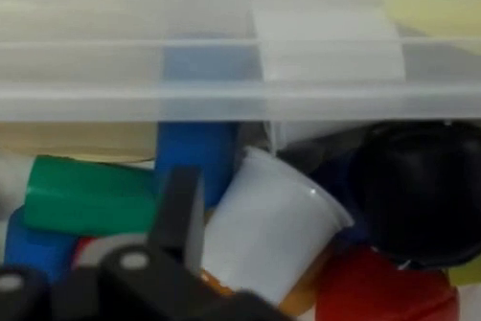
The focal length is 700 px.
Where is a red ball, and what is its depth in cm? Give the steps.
Position in the image: (384, 300)
Endpoints: (314, 300), (458, 300)
Span in pixels = 458 - 314 = 144 px
Actual span ~ 5.7 cm
Depth = focal length * actual span / span in pixels = 700 * 5.7 / 144 = 27.7 cm
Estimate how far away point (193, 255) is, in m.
0.139
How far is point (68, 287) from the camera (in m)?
0.116
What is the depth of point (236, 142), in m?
0.261
